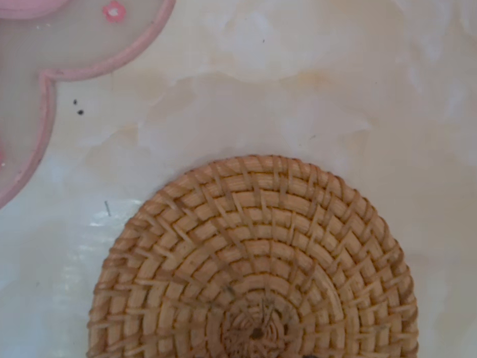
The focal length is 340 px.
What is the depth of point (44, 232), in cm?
10.7
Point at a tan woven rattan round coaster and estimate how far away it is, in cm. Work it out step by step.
Pixel: (256, 269)
Edge pixels: (89, 327), (416, 327)
Span in the image = 416 - 89 = 327 px
Physical span ≈ 10.6 cm
Distance = focal length * physical span / span in the image = 340 * 10.6 / 327 = 11.0 cm
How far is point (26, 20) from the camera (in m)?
0.107
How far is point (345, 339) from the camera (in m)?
0.115
